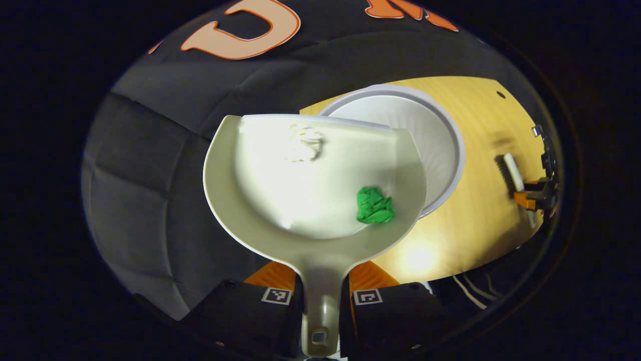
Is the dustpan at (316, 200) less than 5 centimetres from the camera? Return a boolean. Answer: false
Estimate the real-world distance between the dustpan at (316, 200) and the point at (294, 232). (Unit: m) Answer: 0.036 metres
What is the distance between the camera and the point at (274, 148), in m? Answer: 0.134 metres
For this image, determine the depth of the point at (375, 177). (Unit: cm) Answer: 14.1 centimetres
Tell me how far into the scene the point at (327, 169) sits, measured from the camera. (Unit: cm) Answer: 13.7 centimetres
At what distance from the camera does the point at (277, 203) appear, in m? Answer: 0.133 metres
